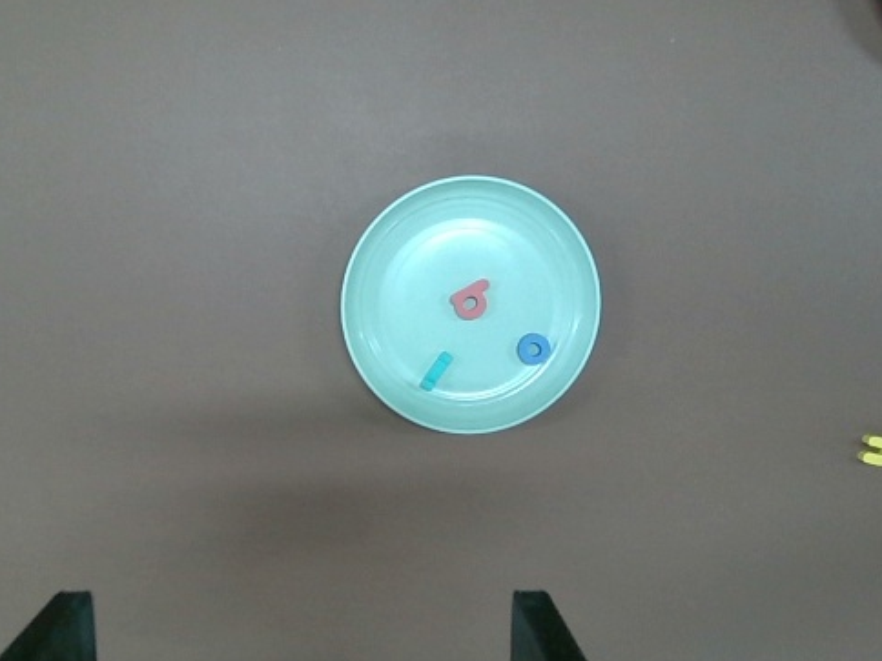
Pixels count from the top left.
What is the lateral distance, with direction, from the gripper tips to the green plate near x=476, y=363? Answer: 110 millimetres right.
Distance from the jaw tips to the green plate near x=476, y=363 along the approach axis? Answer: ~401 millimetres.
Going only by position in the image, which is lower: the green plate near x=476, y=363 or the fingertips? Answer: The fingertips.
